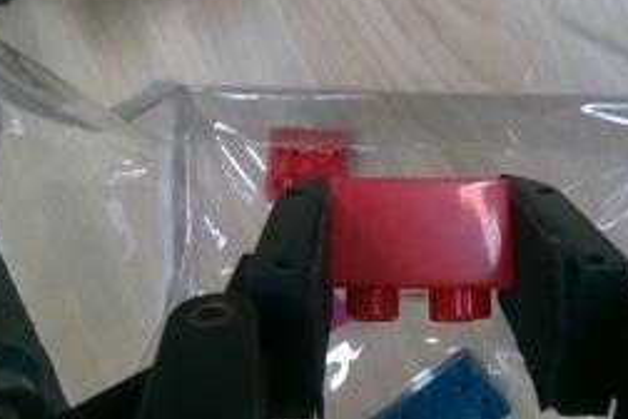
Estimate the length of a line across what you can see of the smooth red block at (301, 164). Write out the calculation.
Physical size: about 3.1 cm
Edge pixels: (270, 164), (345, 164)
Size in the image = 345 - 270 = 75 px
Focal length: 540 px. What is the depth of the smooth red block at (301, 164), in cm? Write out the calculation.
Distance from the camera = focal length * physical size / size in the image = 540 * 3.1 / 75 = 22.3 cm
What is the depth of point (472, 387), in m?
0.23
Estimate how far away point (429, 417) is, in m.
0.23
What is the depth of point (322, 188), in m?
0.10
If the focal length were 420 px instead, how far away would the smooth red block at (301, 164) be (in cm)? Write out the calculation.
Distance from the camera = focal length * physical size / size in the image = 420 * 3.1 / 75 = 17.4 cm
